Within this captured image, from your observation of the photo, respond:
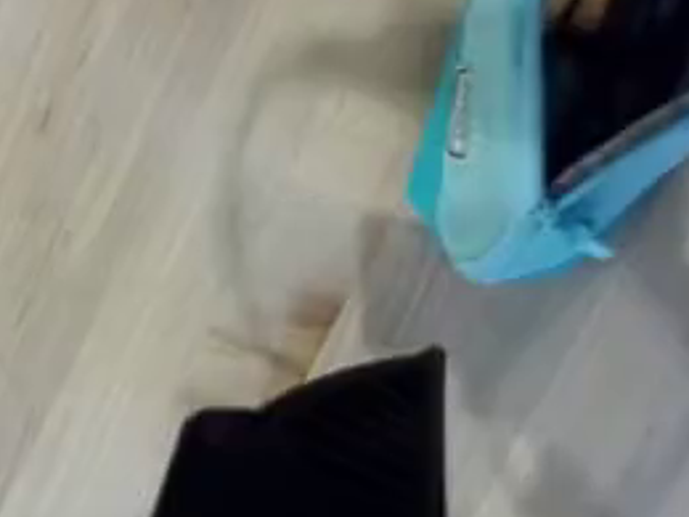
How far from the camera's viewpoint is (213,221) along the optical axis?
0.41 m

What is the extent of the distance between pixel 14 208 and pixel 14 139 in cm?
2.9

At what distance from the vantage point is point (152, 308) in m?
0.42

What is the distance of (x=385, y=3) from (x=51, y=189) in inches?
6.31

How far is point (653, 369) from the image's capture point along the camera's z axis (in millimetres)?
391

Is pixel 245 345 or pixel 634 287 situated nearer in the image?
pixel 634 287

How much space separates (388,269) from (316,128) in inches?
2.56

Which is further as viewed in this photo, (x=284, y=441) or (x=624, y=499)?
(x=624, y=499)

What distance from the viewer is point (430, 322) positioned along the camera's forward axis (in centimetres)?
40.4

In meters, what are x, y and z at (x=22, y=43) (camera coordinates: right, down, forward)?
(-0.131, -0.088, 0.420)

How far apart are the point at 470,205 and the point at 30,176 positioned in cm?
19.2

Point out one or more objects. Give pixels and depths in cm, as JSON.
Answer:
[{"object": "bag", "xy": [510, 131], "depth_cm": 33.2}]

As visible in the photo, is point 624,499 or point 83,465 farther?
point 83,465

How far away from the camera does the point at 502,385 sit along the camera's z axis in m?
0.40

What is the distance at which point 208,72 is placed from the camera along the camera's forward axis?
0.41 meters

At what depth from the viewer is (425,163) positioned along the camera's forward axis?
380mm

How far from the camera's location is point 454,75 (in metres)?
0.37

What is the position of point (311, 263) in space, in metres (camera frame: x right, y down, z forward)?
(-0.013, 0.002, 0.409)
